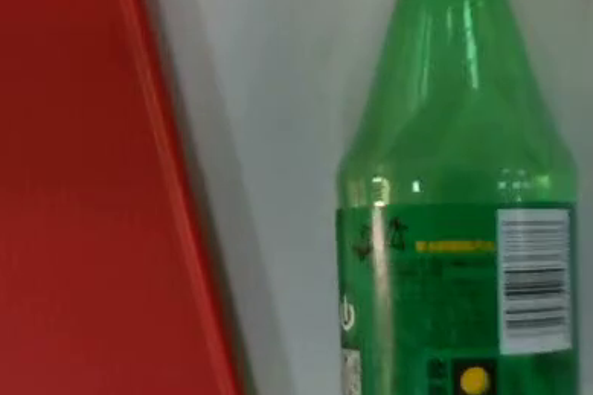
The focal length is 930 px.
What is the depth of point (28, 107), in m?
0.293
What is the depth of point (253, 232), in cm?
28.1
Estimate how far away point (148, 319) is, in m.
0.287
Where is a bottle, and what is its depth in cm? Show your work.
Location: (458, 170)
Endpoints: (341, 268), (574, 263)
Apparent size = sqrt((574 - 341)^2 + (268 - 263)^2) = 233 px
True size ≈ 5.8 cm
Depth = focal length * true size / apparent size = 930 * 5.8 / 233 = 23.2 cm
